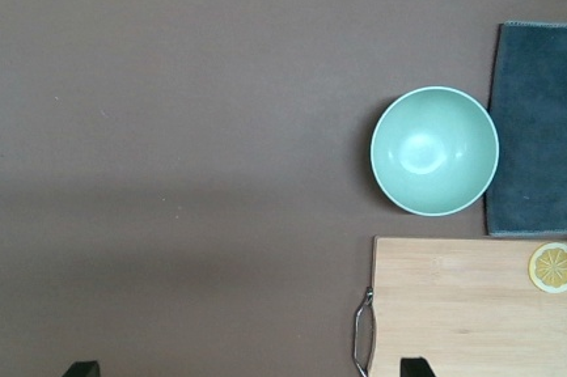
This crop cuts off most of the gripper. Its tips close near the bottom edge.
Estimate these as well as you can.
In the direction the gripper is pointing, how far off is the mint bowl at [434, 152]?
Around 404 millimeters
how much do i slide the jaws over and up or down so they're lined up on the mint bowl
Right 179 millimeters and up 47 millimeters
